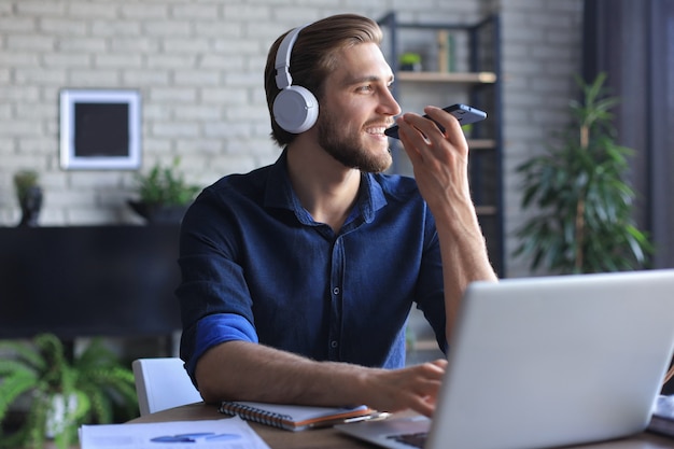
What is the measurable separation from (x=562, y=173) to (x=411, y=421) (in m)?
3.25

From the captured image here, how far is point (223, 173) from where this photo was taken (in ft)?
15.5

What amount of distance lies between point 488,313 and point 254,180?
97cm

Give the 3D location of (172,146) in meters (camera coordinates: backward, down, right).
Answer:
(-4.65, -0.40, -0.84)

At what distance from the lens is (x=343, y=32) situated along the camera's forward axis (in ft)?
5.83

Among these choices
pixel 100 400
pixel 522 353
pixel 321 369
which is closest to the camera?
pixel 522 353

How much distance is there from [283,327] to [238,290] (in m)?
0.15

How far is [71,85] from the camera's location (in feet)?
14.9

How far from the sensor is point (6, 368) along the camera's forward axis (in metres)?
4.17

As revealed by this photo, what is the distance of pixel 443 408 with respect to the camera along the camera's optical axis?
2.90 feet

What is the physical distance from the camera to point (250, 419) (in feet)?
3.92

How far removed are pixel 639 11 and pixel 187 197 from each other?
2382mm

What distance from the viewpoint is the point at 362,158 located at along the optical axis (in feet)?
5.67

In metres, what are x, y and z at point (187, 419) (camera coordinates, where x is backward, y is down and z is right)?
(-1.22, 0.26, -0.20)

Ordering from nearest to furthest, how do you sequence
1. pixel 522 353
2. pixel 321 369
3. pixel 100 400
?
pixel 522 353 → pixel 321 369 → pixel 100 400

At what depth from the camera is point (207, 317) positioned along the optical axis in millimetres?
1451

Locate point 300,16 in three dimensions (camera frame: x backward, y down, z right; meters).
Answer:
(-4.82, -1.10, -0.19)

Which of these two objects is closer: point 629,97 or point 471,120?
point 471,120

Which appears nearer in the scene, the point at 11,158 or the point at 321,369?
the point at 321,369

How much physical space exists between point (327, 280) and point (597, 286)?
797mm

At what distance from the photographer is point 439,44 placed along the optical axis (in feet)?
15.8

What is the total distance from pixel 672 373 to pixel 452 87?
3824 millimetres
